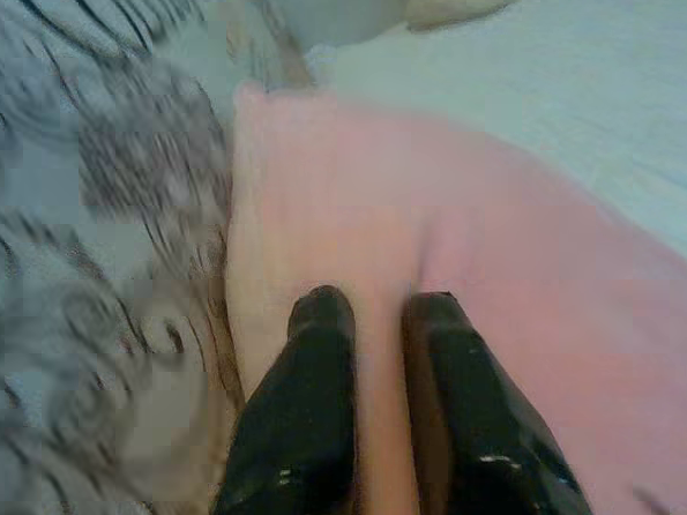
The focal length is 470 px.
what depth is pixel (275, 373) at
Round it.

7 centimeters

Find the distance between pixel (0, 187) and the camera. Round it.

12 centimeters

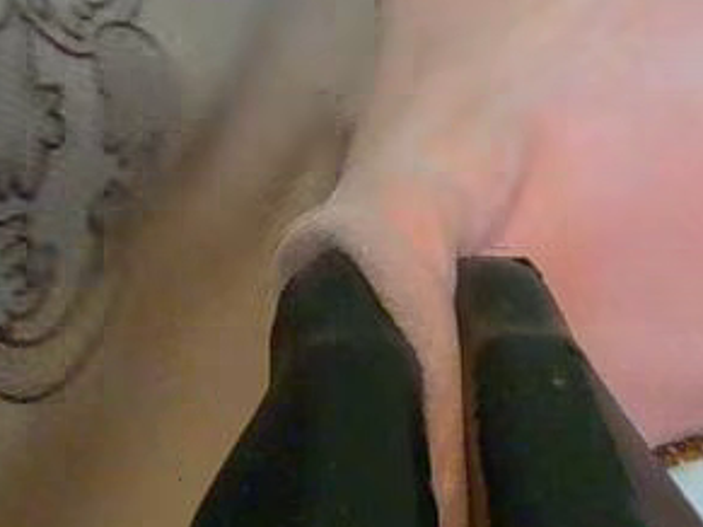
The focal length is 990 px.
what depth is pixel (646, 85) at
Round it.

14 centimeters

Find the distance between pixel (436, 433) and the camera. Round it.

8 centimeters

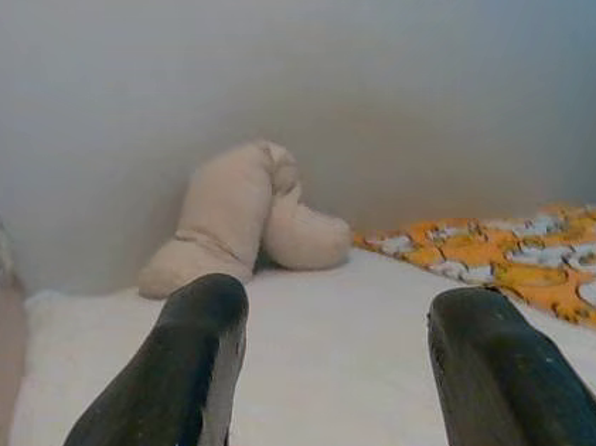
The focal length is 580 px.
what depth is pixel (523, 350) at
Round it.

8 centimeters

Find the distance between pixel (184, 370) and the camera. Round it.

7 centimeters

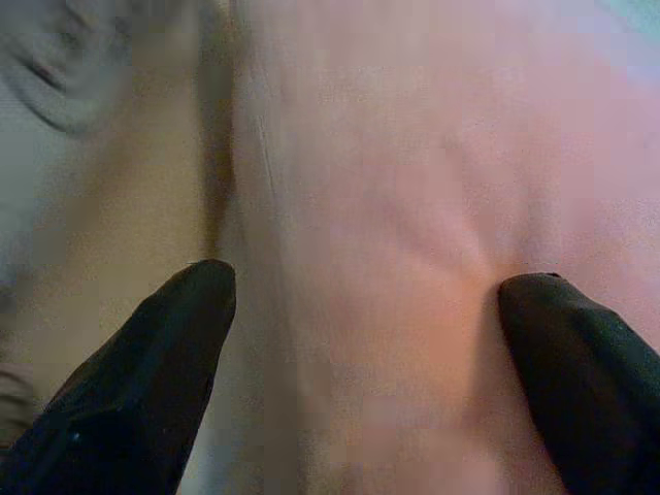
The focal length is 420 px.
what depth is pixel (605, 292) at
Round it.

11 centimeters

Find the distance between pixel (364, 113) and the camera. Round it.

13 centimeters

